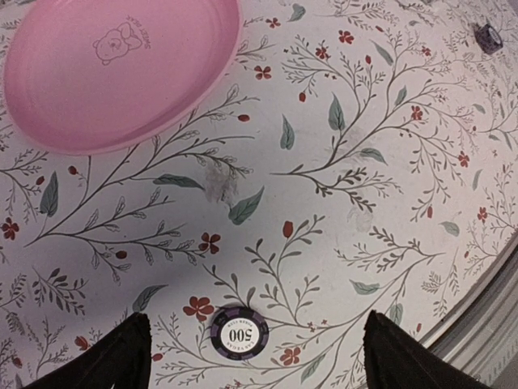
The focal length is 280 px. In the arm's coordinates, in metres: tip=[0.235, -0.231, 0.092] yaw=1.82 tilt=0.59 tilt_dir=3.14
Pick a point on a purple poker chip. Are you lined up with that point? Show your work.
Purple poker chip: pixel (239, 332)
Where the gripper would land: (236, 284)
Error right in the picture ≈ 0.001 m
Error up in the picture ≈ -0.033 m
Picture right, in the arm's axes = (cos(yaw), sin(yaw)) = (cos(1.82), sin(1.82)) = (-0.247, 0.969)
Picture up, in the arm's axes = (-sin(yaw), cos(yaw)) = (-0.969, -0.247)
Move = error right × picture right + error up × picture up = 0.001 × (-0.247, 0.969) + (-0.033) × (-0.969, -0.247) = (0.032, 0.009) m
New position = tip + move = (0.235, -0.231) + (0.032, 0.009) = (0.267, -0.222) m
Length of the move = √(0.032² + 0.009²) = 0.033 m
Lined up (within 0.02 m)? 0.033 ≥ 0.02, so no
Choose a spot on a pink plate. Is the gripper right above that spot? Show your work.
Pink plate: pixel (103, 73)
Where the gripper would land: (236, 284)
Error right in the picture ≈ -0.106 m
Error up in the picture ≈ 0.152 m
Picture right, in the arm's axes = (cos(yaw), sin(yaw)) = (cos(1.82), sin(1.82)) = (-0.247, 0.969)
Picture up, in the arm's axes = (-sin(yaw), cos(yaw)) = (-0.969, -0.247)
Move = error right × picture right + error up × picture up = -0.106 × (-0.247, 0.969) + 0.152 × (-0.969, -0.247) = (-0.121, -0.140) m
New position = tip + move = (0.235, -0.231) + (-0.121, -0.140) = (0.114, -0.371) m
Length of the move = √((-0.121)² + (-0.140)²) = 0.185 m
Lined up (within 0.02 m)? 0.185 ≥ 0.02, so no
